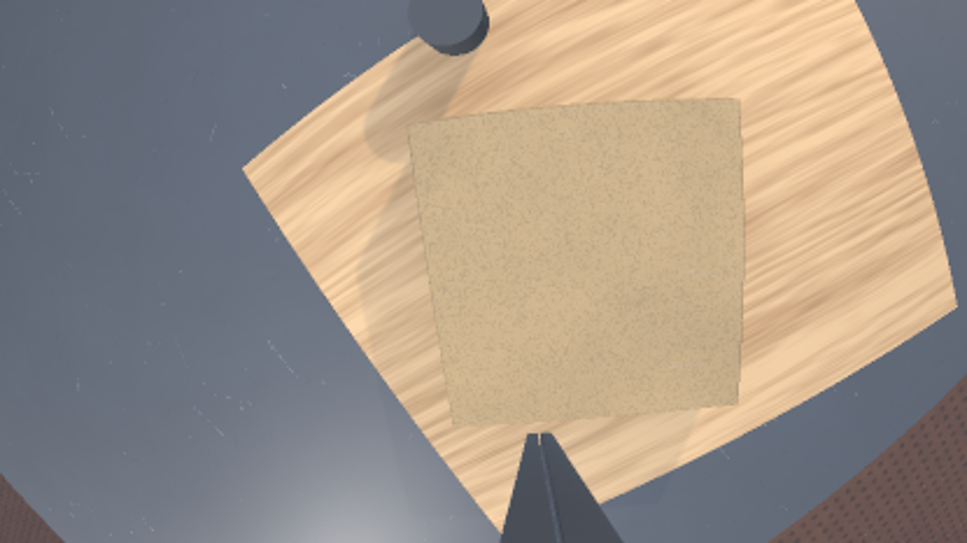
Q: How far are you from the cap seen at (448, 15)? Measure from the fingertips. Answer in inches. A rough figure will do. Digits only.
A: 6
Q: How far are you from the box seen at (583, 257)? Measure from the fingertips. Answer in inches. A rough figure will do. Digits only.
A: 4
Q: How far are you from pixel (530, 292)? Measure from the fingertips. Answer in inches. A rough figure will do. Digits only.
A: 4
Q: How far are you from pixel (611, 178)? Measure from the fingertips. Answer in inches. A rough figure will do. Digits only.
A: 4
